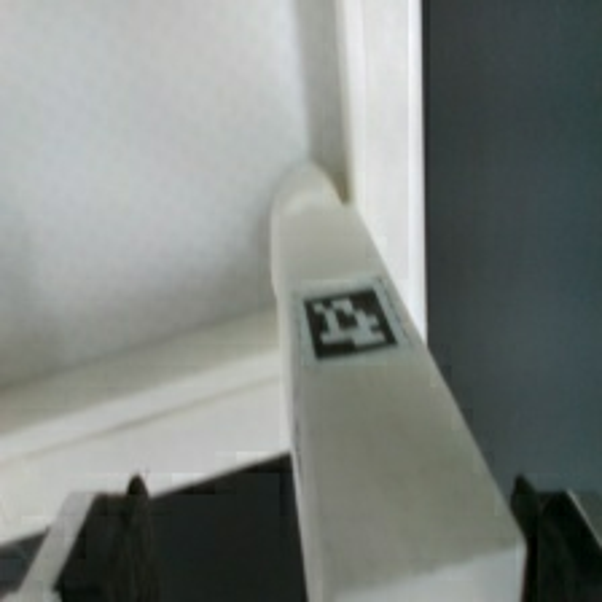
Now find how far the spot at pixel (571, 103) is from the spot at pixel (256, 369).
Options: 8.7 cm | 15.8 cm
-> 15.8 cm
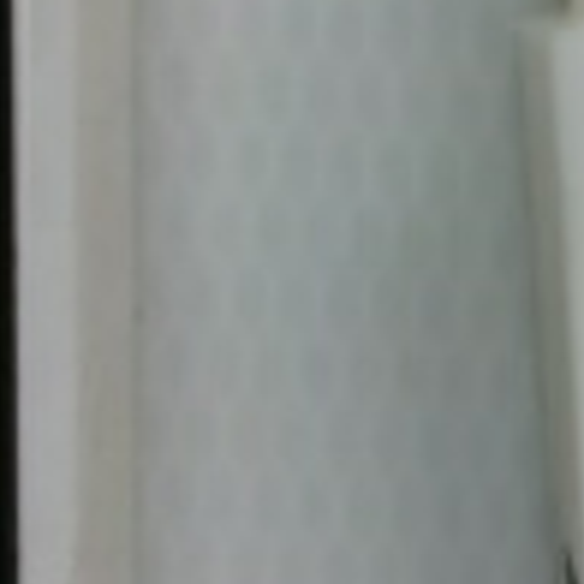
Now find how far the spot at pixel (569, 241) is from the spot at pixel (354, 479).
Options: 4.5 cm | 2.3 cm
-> 4.5 cm
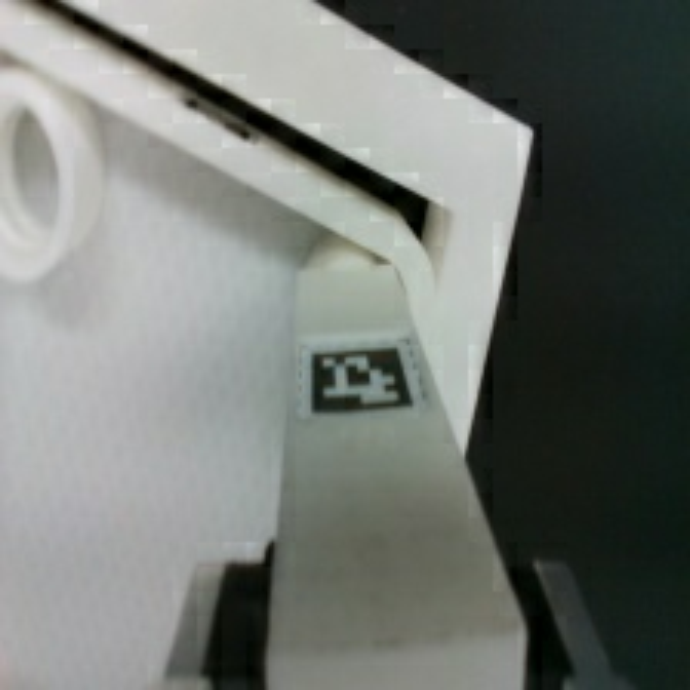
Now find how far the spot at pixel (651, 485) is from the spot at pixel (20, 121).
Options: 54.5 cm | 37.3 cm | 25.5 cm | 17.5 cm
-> 25.5 cm
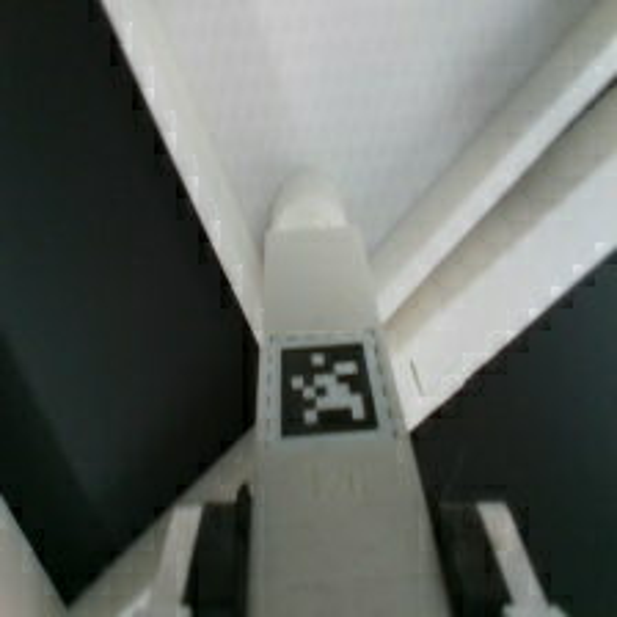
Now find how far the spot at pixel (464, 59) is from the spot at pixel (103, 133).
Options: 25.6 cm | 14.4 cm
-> 14.4 cm
